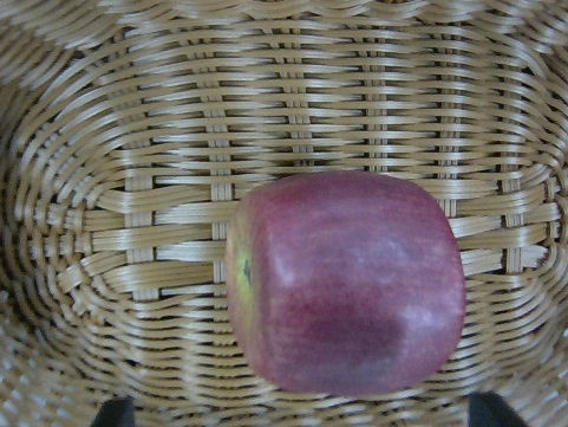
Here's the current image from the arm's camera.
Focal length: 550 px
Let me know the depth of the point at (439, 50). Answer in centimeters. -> 22.9 centimeters or so.
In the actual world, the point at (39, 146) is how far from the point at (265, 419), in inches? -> ~5.8 inches
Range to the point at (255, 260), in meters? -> The point at (255, 260) sits about 0.170 meters away.
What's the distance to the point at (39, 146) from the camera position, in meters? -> Its depth is about 0.206 meters.
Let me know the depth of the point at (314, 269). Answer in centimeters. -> About 16.0 centimeters from the camera.
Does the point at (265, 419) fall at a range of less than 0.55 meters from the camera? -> yes
